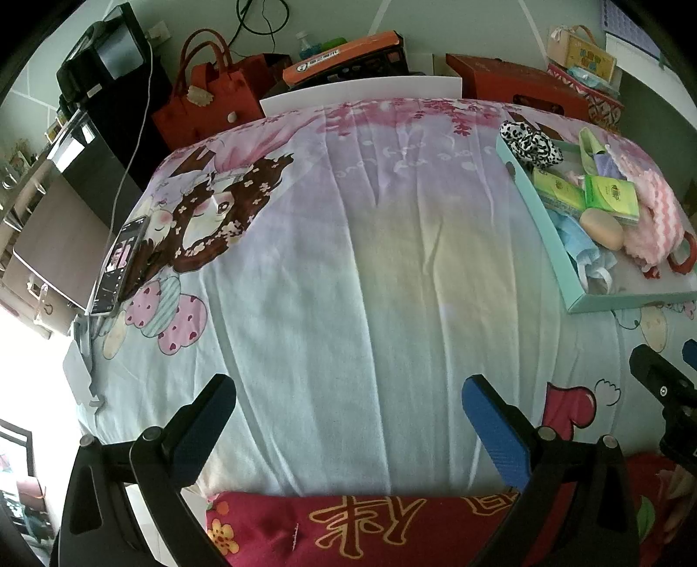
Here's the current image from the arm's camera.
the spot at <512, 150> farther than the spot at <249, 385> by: 0.04 m.
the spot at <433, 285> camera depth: 0.19 m.
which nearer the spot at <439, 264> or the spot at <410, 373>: The spot at <410, 373>.
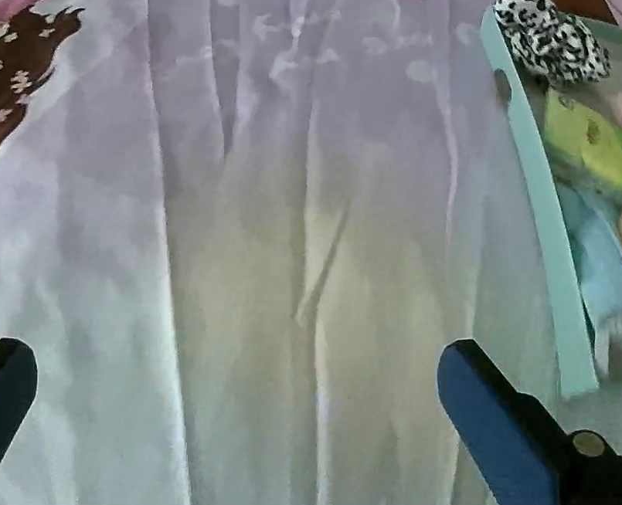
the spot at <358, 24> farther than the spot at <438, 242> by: 0.06 m.
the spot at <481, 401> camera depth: 0.09 m.
